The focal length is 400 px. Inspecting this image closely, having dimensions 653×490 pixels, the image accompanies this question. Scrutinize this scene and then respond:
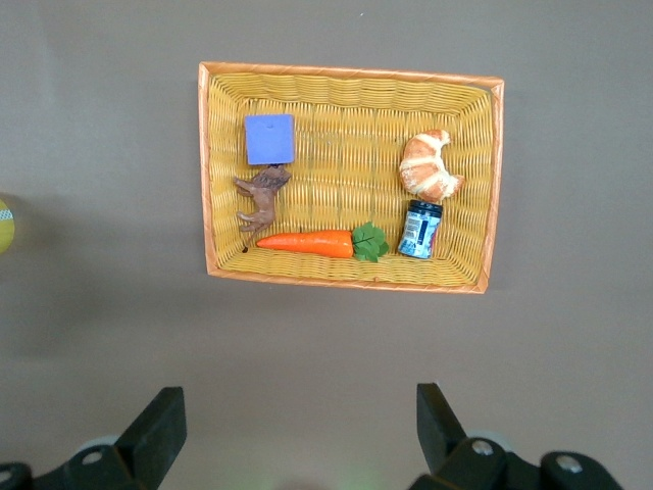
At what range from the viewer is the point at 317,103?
1.825 feet

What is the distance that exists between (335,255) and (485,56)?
348 millimetres

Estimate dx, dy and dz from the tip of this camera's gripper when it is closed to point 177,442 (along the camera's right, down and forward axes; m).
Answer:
(-0.044, 0.011, -0.023)

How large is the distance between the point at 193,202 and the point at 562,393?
65.0cm

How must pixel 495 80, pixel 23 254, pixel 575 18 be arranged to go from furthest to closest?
pixel 23 254 > pixel 575 18 > pixel 495 80

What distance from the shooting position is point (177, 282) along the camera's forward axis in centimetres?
60.8

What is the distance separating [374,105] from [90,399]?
64.6cm

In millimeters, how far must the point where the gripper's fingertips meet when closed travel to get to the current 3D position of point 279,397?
509

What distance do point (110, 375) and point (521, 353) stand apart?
0.66m

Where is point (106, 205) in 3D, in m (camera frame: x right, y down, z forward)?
(-0.337, -0.062, 0.593)

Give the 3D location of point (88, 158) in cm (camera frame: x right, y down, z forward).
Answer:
(-35.9, -13.1, 58.3)

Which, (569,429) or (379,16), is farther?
(569,429)

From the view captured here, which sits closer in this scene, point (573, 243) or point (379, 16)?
point (379, 16)

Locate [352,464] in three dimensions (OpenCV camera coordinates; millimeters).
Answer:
(39, 362, 650)

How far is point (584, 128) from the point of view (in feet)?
1.83

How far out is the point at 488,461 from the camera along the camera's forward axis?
0.10 m

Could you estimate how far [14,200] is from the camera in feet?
1.96

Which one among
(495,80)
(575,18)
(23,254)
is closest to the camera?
(495,80)

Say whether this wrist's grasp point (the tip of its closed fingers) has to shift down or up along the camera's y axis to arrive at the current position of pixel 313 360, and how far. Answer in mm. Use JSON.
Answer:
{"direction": "down", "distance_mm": 120}

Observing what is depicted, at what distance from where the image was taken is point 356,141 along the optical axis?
56.7 centimetres

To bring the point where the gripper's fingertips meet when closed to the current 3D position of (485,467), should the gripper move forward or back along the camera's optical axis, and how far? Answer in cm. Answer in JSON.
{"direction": "back", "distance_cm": 6.8}

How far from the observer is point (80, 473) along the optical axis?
0.10 metres

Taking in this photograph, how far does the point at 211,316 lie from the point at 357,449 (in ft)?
1.06

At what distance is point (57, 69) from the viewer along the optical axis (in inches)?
22.21

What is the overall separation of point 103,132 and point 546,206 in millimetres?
661

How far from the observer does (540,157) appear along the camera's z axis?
22.29 inches
